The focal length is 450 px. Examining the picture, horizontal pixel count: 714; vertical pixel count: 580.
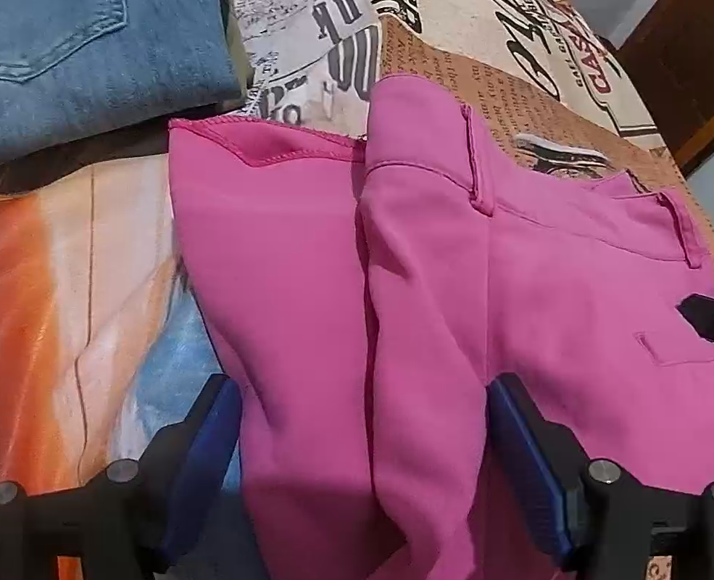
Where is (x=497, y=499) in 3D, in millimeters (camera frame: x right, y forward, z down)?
(32, 92, 49)

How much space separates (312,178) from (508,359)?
0.081m

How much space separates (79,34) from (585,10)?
2.317 m

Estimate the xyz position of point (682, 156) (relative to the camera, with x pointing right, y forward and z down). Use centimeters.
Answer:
(103.9, 109.5, -41.2)

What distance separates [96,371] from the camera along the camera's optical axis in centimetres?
13.0

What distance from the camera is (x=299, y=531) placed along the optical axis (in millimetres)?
94

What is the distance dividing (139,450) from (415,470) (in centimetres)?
7.1

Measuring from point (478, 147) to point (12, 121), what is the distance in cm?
19.7

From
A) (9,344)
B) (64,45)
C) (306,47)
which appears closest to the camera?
(9,344)

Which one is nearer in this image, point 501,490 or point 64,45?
point 501,490

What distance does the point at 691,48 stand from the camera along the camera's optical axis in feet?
4.564

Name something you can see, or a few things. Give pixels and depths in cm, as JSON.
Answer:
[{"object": "printed bedspread", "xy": [1, 274], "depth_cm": 13.5}]

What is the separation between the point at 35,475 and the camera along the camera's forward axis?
0.109 metres

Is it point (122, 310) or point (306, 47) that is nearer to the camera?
point (122, 310)

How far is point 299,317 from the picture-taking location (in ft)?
0.371

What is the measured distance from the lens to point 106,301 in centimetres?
14.9

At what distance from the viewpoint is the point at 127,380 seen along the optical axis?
128 millimetres

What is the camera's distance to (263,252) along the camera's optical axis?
0.120m
